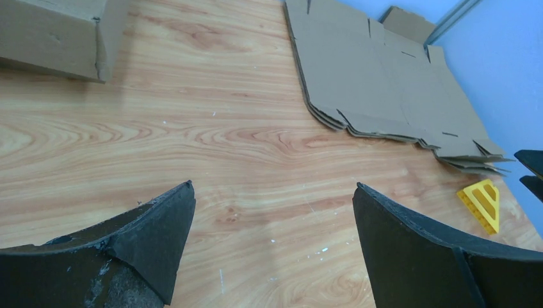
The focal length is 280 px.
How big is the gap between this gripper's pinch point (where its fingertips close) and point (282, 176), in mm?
211

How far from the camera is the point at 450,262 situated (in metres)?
0.07

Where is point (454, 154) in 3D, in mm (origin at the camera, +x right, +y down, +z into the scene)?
(381, -4, 588)

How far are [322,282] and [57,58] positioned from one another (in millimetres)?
330

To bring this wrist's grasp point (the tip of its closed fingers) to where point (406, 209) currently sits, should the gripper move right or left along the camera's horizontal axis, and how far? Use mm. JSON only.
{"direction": "right", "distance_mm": 52}

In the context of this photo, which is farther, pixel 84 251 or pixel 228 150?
pixel 228 150

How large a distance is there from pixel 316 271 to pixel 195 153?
0.637ft

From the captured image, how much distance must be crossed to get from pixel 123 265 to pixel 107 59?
0.21 metres

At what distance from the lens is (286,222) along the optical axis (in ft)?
1.08

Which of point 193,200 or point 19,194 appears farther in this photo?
point 19,194

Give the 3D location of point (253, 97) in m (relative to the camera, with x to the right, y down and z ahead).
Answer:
(-0.034, -0.086, 0.404)

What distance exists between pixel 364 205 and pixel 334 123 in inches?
12.87

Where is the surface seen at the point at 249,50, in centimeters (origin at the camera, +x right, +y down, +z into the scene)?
(-4.4, -17.3, 45.1)

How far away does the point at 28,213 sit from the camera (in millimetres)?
224

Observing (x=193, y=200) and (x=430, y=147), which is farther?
(x=430, y=147)

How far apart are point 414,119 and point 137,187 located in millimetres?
541

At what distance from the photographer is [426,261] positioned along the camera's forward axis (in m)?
0.08

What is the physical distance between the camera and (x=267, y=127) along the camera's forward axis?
0.39 meters

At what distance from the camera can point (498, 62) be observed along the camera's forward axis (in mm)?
693

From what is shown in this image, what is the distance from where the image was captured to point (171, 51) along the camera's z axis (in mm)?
376

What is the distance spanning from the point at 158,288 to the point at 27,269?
0.204ft

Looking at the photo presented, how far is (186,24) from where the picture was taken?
1.355ft

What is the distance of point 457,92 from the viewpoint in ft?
2.46

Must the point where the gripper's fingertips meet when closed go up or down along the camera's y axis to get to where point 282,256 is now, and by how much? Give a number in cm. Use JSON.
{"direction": "down", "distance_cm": 9.4}

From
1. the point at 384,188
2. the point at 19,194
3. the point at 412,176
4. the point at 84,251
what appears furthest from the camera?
the point at 412,176

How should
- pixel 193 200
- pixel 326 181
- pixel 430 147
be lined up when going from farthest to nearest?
pixel 430 147
pixel 326 181
pixel 193 200

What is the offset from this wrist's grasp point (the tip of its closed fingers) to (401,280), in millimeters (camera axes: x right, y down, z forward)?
(44, 25, -56)
